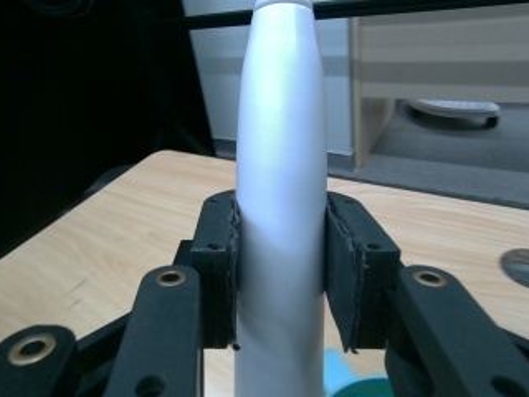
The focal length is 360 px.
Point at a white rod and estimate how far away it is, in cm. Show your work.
Pixel: (281, 146)
Endpoints: (236, 198), (324, 198)
Apparent size = 324 − 236 = 88 px
Physical size ≈ 2.2 cm
Distance = focal length × physical size ÷ apparent size = 360 × 2.2 ÷ 88 = 9.0 cm
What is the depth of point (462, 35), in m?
1.096
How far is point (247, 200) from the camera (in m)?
0.091
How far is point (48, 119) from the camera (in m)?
0.889
